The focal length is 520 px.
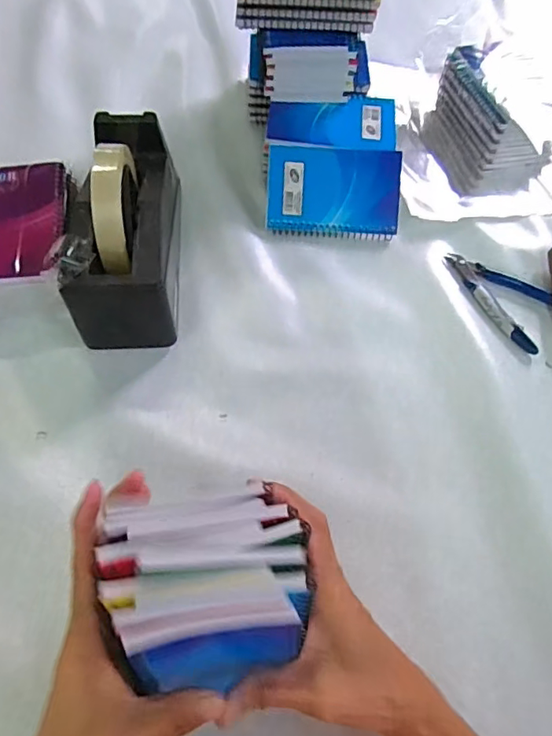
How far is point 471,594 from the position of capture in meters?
0.373

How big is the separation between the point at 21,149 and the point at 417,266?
44.8cm

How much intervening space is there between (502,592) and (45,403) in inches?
14.80

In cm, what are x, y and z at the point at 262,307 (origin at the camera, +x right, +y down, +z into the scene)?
(-1.3, -5.5, 48.2)

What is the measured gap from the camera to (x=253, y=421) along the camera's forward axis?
42.9cm

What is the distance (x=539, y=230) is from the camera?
0.545 m

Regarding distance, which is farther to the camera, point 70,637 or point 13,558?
point 13,558

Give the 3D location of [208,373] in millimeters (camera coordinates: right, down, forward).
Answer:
(-58, 5, 449)

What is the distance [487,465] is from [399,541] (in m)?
0.097

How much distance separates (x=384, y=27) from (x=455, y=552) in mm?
630

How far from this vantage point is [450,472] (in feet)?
1.359

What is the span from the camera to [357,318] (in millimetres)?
478

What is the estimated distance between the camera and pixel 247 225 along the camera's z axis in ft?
1.751

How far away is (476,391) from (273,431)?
7.04 inches

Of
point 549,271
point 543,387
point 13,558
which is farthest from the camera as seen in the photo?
point 549,271

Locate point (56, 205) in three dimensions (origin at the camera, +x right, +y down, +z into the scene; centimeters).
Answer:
(-19.1, -14.1, 45.6)

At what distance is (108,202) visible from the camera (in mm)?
383

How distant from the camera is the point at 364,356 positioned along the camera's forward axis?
46.1 centimetres

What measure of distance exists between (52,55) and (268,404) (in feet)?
1.794

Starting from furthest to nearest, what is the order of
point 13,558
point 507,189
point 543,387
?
point 507,189, point 543,387, point 13,558

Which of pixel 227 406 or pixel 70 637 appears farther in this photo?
pixel 227 406

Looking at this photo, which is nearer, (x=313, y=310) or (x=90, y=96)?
(x=313, y=310)

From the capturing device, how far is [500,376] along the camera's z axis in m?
0.459
